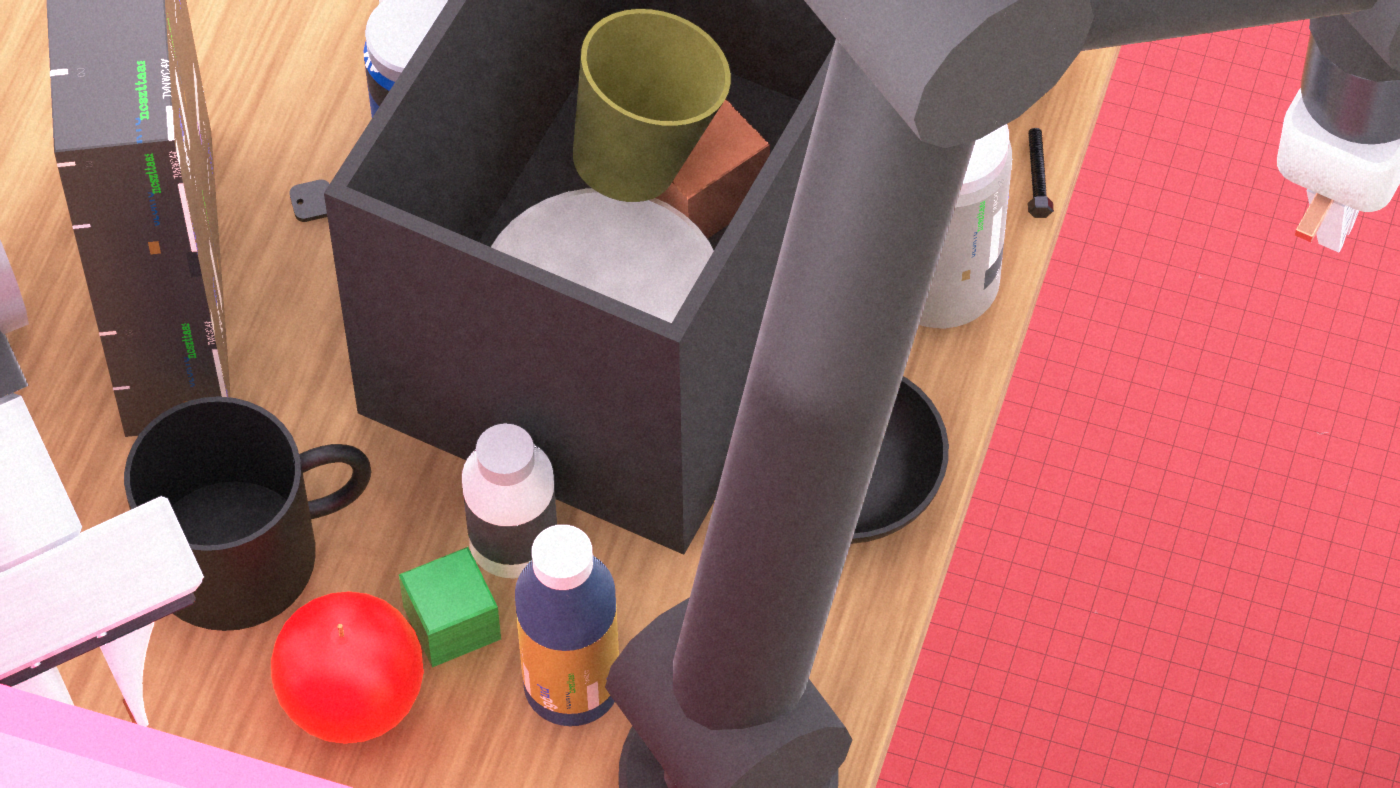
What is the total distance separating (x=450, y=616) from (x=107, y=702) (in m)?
0.19

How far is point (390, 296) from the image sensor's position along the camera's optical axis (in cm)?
218.7

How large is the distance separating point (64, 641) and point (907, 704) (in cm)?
111.1

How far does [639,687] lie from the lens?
6.871 feet

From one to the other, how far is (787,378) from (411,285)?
0.37 meters

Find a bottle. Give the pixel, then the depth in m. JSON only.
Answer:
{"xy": [507, 499], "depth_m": 2.202}

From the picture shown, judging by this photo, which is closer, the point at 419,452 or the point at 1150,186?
the point at 419,452

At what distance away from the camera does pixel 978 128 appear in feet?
5.53

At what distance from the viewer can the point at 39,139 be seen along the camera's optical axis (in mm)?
2412

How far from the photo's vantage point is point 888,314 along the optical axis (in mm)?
1800

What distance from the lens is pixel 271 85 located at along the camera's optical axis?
243.0 cm

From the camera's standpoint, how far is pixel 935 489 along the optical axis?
7.393 ft

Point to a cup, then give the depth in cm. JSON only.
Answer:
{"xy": [644, 101], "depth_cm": 232.6}

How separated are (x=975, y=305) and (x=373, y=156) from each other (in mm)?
370

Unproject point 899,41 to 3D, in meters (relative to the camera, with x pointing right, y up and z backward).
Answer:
(0.077, 0.137, -1.638)

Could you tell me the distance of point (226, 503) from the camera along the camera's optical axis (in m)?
2.29

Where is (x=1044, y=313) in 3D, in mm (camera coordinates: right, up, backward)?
(256, 60, -3147)

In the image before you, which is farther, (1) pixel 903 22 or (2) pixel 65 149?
(2) pixel 65 149

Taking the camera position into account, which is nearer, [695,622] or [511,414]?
[695,622]
